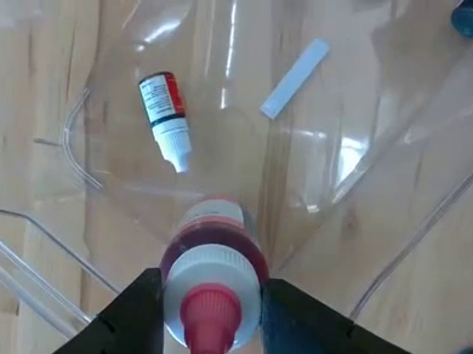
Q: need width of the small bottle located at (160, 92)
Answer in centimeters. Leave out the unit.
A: 1.7
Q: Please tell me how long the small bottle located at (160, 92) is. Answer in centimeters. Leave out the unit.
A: 4.9
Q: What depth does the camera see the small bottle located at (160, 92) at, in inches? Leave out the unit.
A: 7.4
